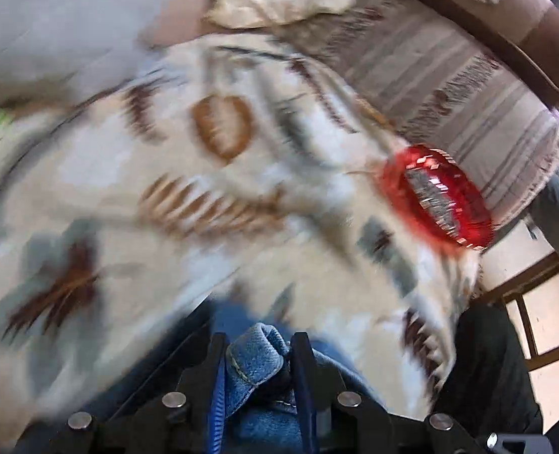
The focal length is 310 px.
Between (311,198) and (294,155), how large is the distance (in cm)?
8.2

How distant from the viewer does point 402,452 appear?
0.058 m

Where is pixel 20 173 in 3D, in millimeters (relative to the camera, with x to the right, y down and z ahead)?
(-283, -71, 251)

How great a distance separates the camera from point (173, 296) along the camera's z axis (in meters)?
0.244

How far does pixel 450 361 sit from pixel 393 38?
627 millimetres

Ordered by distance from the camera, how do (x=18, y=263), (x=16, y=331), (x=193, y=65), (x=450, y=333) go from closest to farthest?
(x=16, y=331), (x=18, y=263), (x=450, y=333), (x=193, y=65)

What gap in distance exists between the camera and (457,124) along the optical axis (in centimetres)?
51.0

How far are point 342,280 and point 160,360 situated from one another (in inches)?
7.77

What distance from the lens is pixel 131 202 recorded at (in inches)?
11.14

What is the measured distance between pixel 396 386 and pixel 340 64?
0.615 meters

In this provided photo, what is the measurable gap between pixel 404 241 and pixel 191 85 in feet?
1.264

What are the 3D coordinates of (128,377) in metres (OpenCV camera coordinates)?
(-0.110, 0.109, 0.187)

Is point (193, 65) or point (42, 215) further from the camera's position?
point (193, 65)

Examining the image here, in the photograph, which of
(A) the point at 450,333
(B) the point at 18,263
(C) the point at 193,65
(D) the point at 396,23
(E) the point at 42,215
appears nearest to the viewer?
(B) the point at 18,263

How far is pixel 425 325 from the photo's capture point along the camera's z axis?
320mm

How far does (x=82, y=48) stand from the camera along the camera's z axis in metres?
0.274

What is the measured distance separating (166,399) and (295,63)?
2.138 ft

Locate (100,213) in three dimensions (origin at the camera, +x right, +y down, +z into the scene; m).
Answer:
(-0.171, -0.017, 0.263)

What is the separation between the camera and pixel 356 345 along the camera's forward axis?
0.903ft

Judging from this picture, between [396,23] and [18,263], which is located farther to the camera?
[396,23]

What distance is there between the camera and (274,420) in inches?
3.95

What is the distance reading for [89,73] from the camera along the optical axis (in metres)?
0.300
